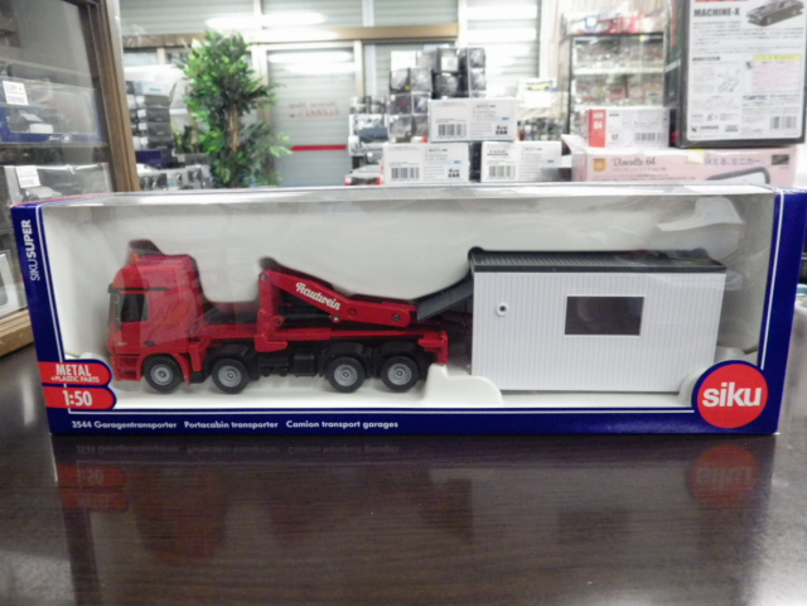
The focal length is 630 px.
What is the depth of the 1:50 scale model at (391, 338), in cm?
36.3
